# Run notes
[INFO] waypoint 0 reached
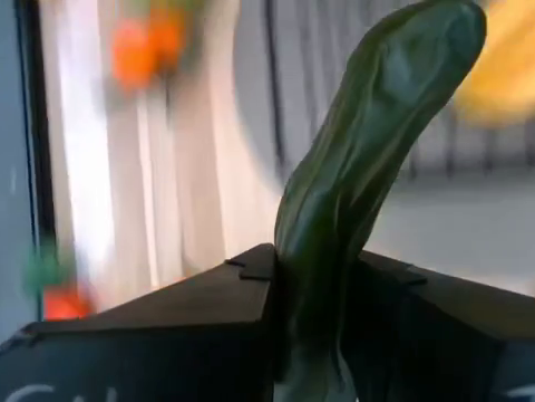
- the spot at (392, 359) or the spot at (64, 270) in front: the spot at (392, 359)
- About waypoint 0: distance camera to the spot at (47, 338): 4 cm
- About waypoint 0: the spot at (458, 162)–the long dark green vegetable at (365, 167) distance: 21 cm
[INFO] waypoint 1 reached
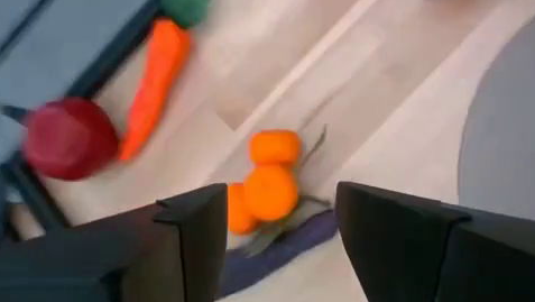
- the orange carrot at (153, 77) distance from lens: 35 cm
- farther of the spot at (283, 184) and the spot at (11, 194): the spot at (11, 194)
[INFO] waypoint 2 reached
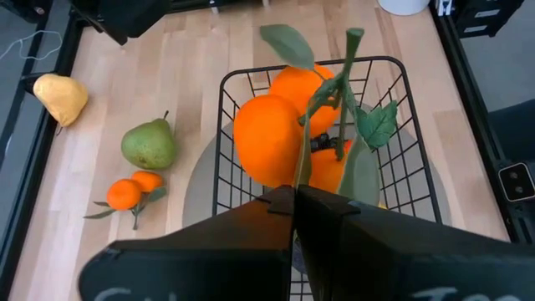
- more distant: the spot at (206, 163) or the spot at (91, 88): the spot at (91, 88)
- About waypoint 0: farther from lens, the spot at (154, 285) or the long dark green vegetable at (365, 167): the spot at (154, 285)
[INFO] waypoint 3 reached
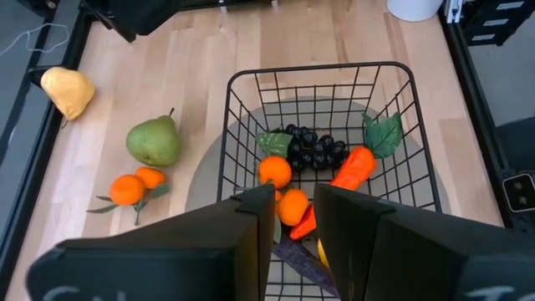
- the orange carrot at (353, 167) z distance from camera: 34 cm
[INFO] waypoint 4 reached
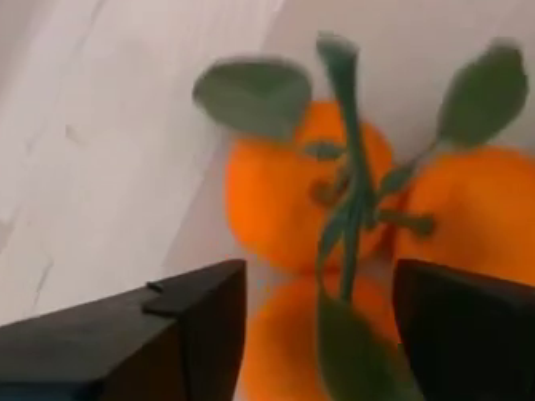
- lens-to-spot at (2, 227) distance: 15 cm
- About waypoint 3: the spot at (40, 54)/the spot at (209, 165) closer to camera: the spot at (209, 165)
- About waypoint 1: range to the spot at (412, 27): 33 cm
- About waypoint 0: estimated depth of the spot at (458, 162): 26 cm
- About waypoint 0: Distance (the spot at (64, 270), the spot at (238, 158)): 27 cm
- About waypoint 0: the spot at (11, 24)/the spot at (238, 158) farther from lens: the spot at (11, 24)
